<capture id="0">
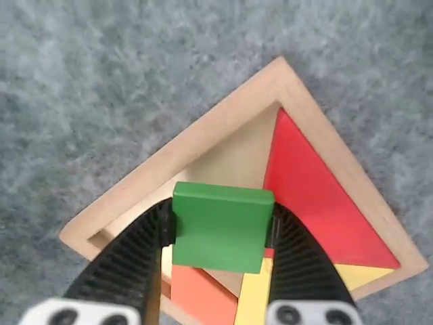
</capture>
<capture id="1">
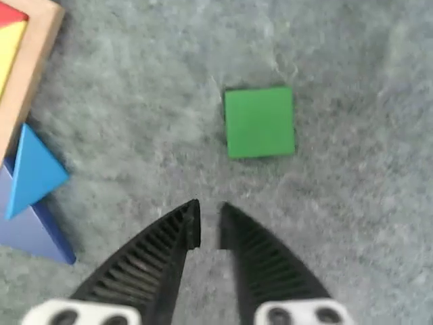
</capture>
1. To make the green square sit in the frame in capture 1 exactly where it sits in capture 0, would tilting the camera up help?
yes
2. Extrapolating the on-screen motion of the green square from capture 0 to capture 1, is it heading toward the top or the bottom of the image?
the top
